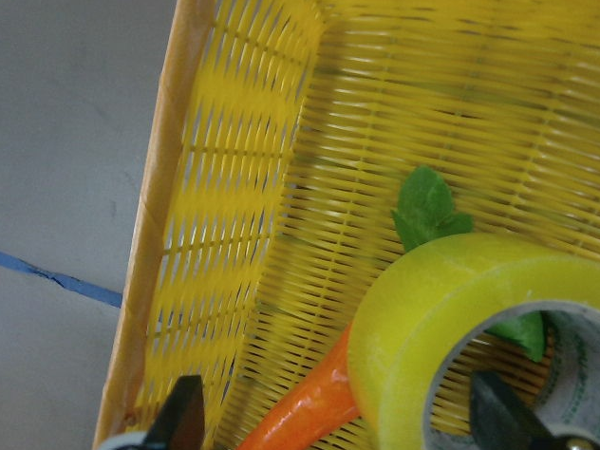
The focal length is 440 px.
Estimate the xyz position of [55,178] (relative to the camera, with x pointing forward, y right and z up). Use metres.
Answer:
(0.276, -0.153, 0.030)

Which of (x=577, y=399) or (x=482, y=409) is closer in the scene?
(x=482, y=409)

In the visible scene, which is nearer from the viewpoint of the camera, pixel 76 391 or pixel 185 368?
pixel 185 368

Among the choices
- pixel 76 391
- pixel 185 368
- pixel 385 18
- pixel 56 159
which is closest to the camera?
pixel 385 18

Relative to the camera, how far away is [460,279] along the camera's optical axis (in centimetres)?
13.8

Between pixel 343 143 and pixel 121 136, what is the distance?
0.437 ft

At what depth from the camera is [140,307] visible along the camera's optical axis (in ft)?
0.608

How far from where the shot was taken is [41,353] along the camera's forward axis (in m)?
0.307

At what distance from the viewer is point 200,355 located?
222mm

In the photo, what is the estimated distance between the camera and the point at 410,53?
19.2cm

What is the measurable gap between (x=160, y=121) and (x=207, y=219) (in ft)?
0.158

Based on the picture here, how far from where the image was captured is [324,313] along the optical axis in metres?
0.227

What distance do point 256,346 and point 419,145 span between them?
0.137 m

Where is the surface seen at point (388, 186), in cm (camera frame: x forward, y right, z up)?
(20.6, 4.2, 1.8)

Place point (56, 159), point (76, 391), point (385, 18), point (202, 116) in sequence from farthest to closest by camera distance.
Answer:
point (76, 391) → point (56, 159) → point (385, 18) → point (202, 116)

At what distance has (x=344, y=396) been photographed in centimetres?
19.6

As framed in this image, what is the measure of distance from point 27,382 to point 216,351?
0.598 feet

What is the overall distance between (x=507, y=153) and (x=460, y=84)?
36 mm

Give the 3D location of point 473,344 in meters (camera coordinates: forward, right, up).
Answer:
(0.204, 0.081, -0.056)

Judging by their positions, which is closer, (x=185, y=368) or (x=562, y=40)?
(x=562, y=40)

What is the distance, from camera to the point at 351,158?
0.685 feet

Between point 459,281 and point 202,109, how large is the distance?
0.364 ft

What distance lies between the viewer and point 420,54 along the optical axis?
19.1cm
